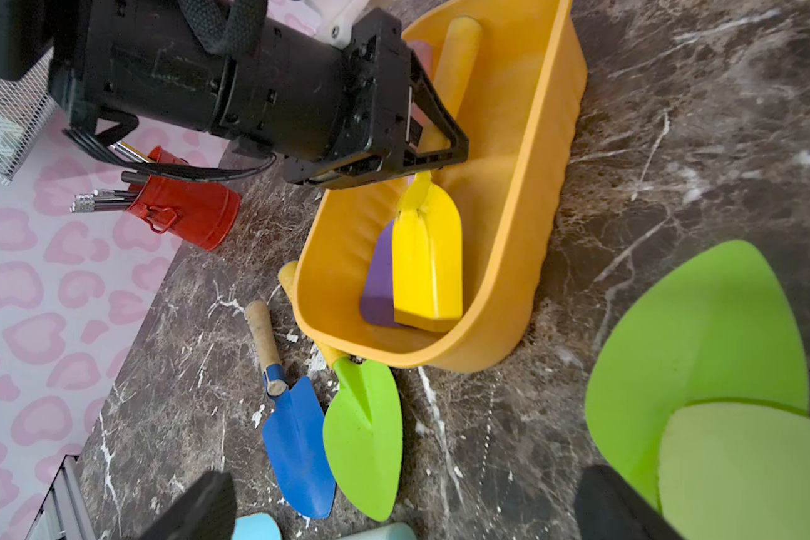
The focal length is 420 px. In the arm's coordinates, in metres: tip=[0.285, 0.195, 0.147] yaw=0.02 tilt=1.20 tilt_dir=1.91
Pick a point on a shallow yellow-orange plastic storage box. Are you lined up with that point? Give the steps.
Shallow yellow-orange plastic storage box: pixel (512, 8)
Going straight down, the gripper lands at: (601, 538)
Error right in the image ~ 0.039 m, after correcting for the viewing angle (in raw pixels, the point is left of the landing spot)
Error up in the image ~ 0.278 m
Image right, in the arm's axes = (cos(yaw), sin(yaw)) = (cos(0.02), sin(0.02)) = (1.000, 0.020)
Image up, in the arm's axes = (-sin(yaw), cos(yaw)) = (-0.020, 1.000)
Move = error right * image right + error up * image up = 0.039 * (1.000, 0.020) + 0.278 * (-0.020, 1.000) = (0.033, 0.279) m
New position = tip + move = (0.285, 0.195) + (0.033, 0.279) = (0.318, 0.474) m
Length of the move = sqrt(0.033**2 + 0.279**2) = 0.281 m
Lined up (within 0.02 m)? 0.281 >= 0.02, so no
